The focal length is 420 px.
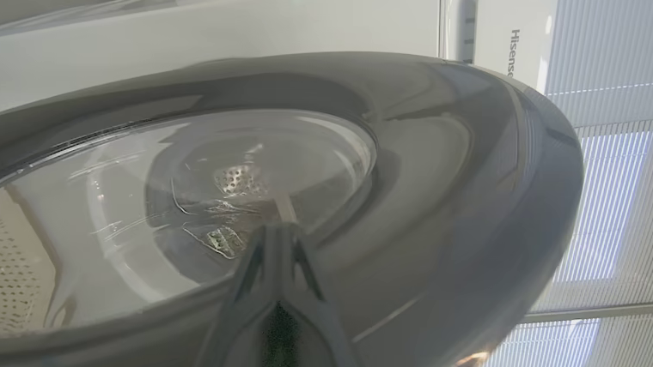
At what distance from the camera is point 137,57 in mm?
430

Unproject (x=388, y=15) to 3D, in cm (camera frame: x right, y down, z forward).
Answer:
(6.0, -16.1, 40.5)

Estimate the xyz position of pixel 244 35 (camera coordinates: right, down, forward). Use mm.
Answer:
(-83, -151, 419)

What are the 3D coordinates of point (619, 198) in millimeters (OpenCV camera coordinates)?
(878, 44, 1346)

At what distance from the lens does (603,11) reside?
1137 mm

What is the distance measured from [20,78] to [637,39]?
4.634 ft

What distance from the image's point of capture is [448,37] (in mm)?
418

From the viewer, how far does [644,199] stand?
52.78 inches

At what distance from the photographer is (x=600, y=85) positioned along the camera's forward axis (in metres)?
1.23

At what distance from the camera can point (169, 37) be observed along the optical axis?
1.381 ft

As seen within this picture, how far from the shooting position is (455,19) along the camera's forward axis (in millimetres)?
409

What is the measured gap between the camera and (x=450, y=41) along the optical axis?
0.42m

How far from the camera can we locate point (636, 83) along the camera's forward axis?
1.23 metres
